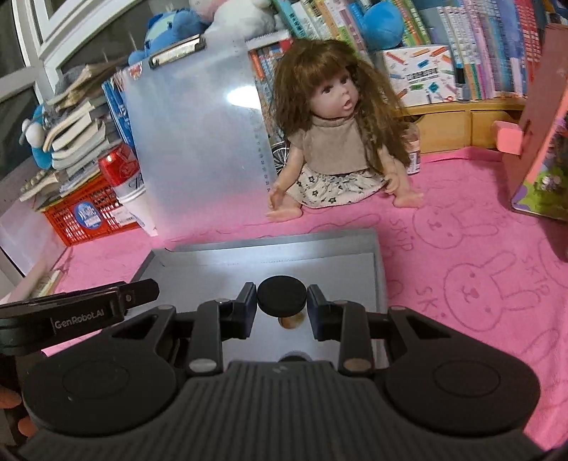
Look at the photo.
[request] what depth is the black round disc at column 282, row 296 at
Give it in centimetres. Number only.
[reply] 12.8
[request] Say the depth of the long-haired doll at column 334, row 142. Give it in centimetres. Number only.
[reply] 32.9
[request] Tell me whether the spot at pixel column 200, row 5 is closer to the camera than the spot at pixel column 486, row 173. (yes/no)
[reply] No.
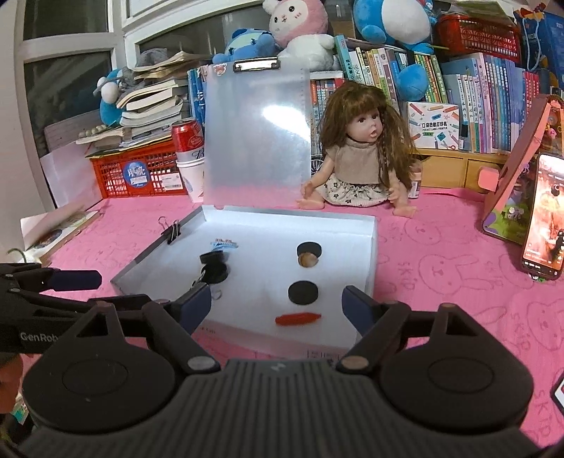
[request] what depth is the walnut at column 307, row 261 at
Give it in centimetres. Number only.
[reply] 32.2
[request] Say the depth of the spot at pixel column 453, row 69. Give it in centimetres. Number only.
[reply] 43.0
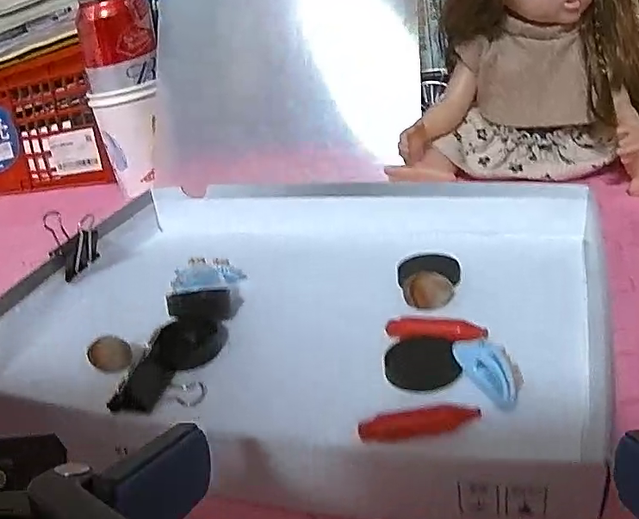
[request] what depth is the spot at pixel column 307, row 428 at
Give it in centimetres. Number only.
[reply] 24.5
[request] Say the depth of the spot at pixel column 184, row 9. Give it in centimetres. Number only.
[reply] 51.9
